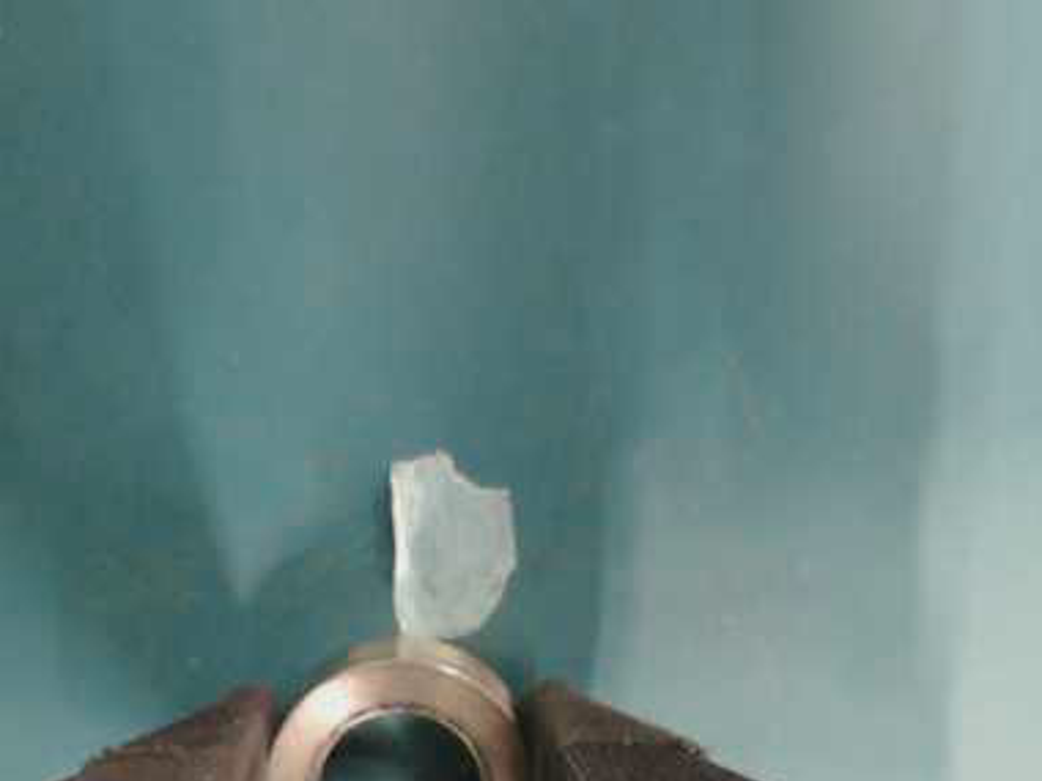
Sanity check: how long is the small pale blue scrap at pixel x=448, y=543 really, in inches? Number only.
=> 0.7
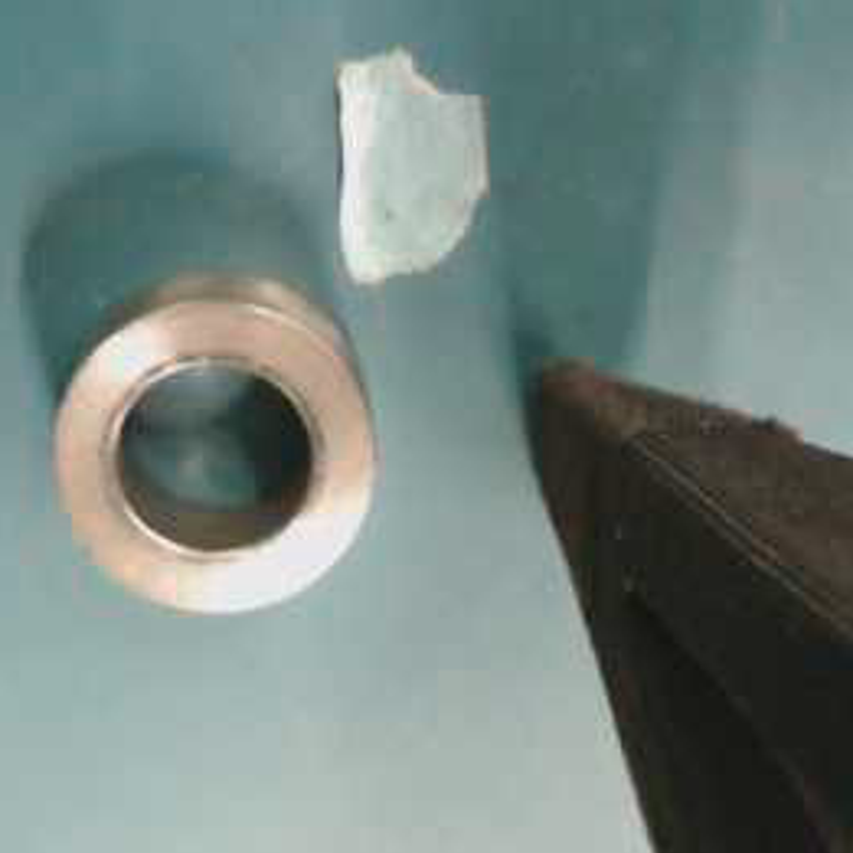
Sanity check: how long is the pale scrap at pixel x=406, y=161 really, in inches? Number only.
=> 0.7
